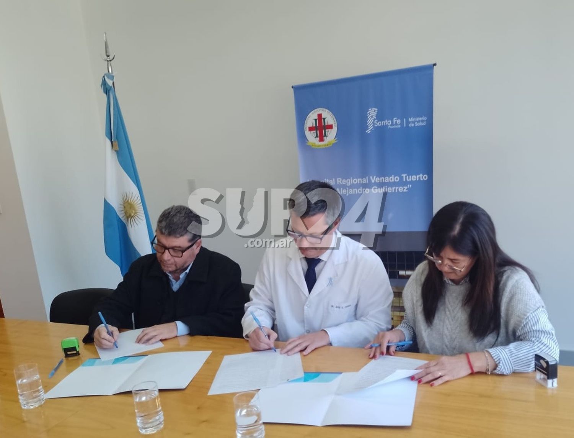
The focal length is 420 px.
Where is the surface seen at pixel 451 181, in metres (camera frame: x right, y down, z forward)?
(1.23, -0.28, 3.16)

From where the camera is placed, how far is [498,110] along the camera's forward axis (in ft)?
9.68

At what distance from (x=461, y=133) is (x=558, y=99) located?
62 centimetres

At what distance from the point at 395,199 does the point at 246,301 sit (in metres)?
1.44

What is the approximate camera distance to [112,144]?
11.0ft

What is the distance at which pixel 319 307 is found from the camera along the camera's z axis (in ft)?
6.26

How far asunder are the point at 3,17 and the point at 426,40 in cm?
309

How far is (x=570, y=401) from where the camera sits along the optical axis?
114 centimetres

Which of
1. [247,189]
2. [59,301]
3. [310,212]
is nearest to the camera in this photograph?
[310,212]

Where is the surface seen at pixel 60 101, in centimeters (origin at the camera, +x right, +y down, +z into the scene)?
(-191, -99, 357)

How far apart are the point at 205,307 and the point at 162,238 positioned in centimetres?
41

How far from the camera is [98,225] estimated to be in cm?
387

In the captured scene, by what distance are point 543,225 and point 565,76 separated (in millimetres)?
1006

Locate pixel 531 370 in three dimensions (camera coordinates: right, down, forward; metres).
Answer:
(0.75, 0.47, 1.30)

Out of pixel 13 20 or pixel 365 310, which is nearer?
pixel 365 310

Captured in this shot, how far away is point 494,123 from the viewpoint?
2.97m

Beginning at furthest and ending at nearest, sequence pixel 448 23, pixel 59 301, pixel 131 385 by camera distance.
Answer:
1. pixel 448 23
2. pixel 59 301
3. pixel 131 385

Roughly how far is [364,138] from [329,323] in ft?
5.30

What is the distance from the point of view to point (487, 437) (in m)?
1.03

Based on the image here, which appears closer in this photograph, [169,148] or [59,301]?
[59,301]

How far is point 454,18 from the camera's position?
116 inches

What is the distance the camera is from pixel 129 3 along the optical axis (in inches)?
150

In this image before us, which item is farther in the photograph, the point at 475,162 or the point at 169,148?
the point at 169,148
